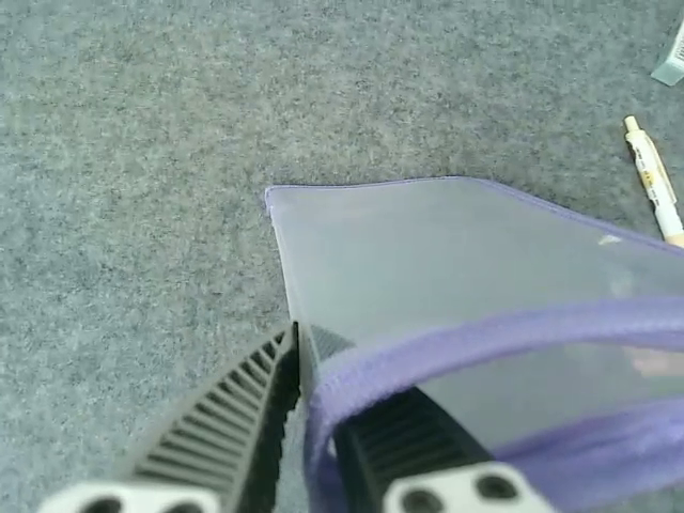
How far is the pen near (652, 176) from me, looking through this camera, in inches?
11.4

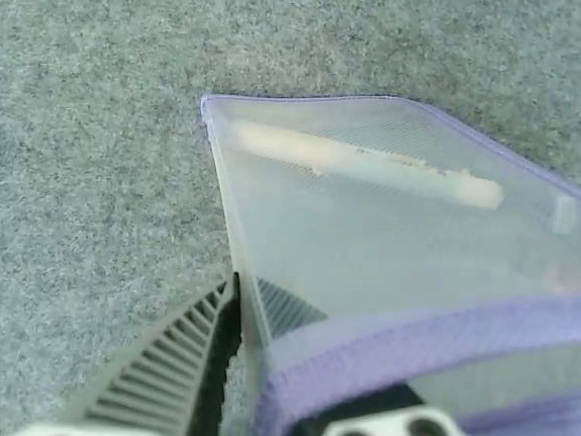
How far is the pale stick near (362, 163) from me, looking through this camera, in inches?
9.5

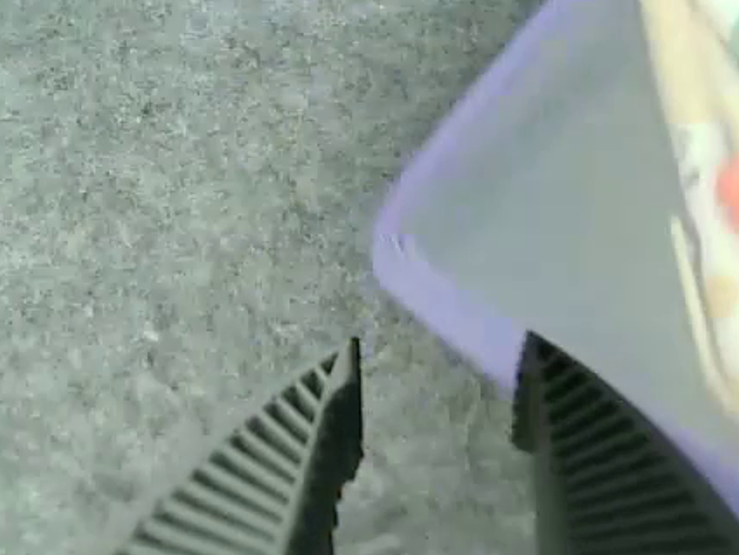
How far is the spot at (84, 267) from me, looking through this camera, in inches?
8.5

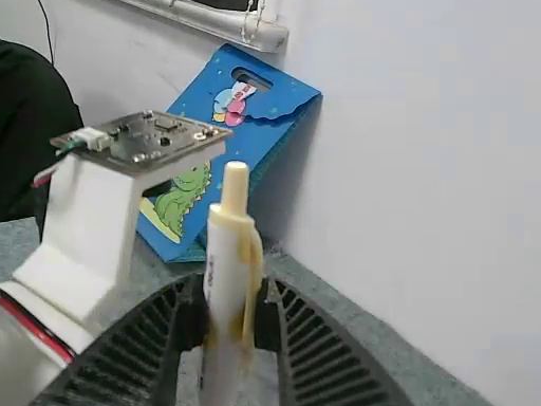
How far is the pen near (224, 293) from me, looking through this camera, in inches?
4.6

